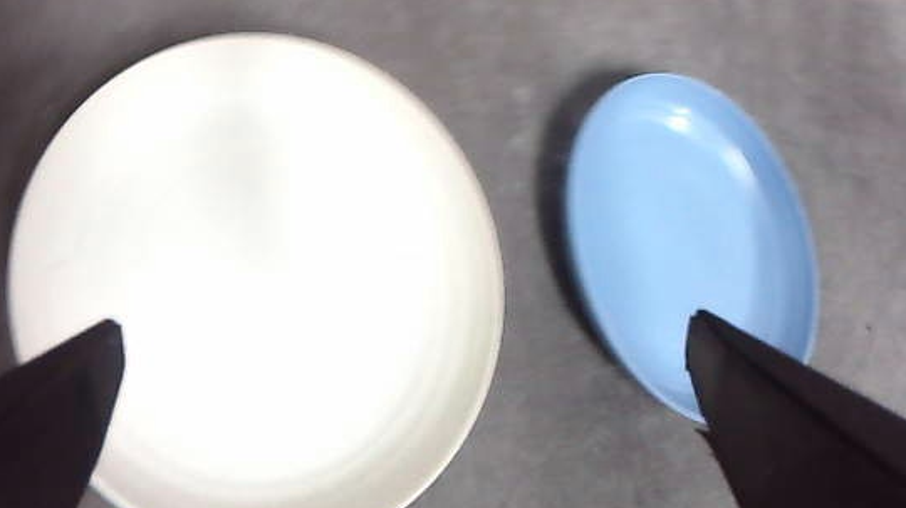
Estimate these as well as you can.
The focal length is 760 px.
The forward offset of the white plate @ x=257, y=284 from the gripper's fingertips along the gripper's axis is 17.6 cm.
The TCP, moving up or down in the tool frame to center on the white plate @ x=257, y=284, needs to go 9.3 cm down.
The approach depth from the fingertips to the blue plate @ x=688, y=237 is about 30.7 cm.
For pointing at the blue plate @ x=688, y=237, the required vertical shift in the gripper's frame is down.
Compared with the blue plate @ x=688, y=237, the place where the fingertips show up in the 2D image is lower.
